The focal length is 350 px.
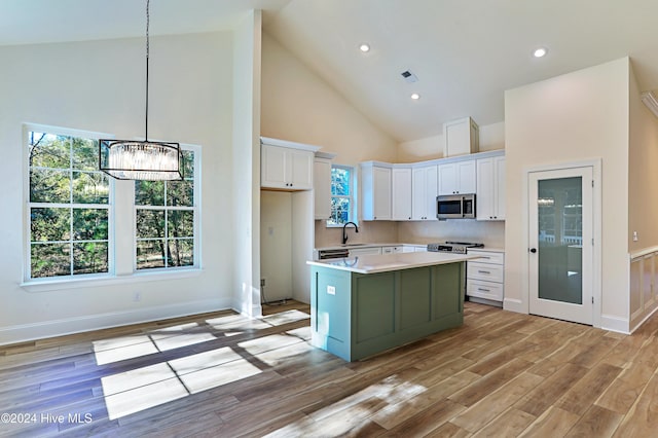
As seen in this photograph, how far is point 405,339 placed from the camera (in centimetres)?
375

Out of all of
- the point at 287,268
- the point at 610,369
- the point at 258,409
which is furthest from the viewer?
the point at 287,268

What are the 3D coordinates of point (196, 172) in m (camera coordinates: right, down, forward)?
(-1.90, -0.67, 5.07)

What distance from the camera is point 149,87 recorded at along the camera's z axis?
4.57 metres

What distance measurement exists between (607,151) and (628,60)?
3.39ft

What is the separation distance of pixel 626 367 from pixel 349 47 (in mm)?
5101

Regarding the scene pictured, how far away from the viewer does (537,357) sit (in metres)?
3.42

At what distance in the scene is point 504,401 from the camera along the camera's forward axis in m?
2.60

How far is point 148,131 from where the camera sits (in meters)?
4.53

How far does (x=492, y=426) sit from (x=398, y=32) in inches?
182

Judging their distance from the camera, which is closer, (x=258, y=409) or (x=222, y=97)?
(x=258, y=409)

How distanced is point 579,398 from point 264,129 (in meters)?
5.00

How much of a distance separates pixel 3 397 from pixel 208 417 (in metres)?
1.64

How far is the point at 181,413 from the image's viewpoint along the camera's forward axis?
2.44 meters

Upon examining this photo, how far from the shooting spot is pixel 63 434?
222cm

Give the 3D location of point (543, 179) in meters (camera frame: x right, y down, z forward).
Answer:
(2.87, -0.53, 4.71)

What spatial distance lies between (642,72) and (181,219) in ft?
20.2

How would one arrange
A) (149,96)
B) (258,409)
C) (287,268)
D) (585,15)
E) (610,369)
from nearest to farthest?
(258,409) → (610,369) → (585,15) → (149,96) → (287,268)

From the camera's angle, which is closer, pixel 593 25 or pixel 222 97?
pixel 593 25

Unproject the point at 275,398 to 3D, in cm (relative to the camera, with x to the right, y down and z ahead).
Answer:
(-41, 135, 264)

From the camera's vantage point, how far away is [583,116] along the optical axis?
4.37 meters

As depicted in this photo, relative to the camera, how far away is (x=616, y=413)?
8.05 feet
